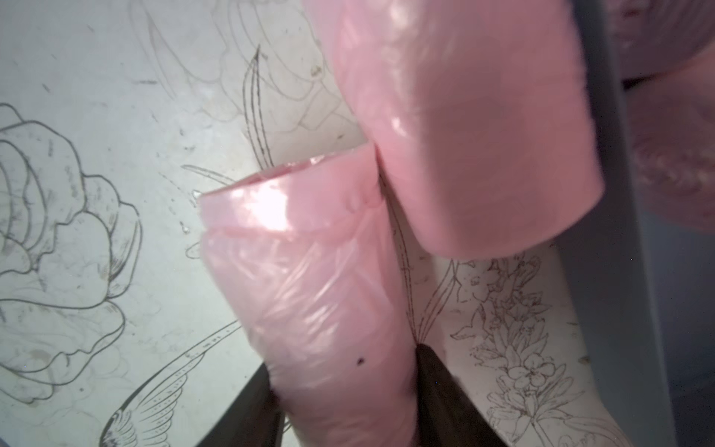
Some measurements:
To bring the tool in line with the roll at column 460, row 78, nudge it right.
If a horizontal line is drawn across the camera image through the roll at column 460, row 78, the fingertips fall below it.
